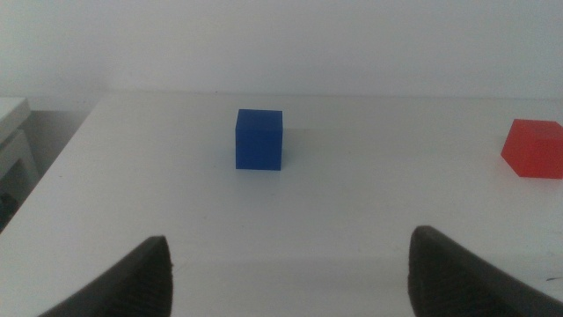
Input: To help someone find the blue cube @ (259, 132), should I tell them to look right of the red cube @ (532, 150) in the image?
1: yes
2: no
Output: 2
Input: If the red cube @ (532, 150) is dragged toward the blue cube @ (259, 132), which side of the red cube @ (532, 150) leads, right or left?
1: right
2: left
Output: 2
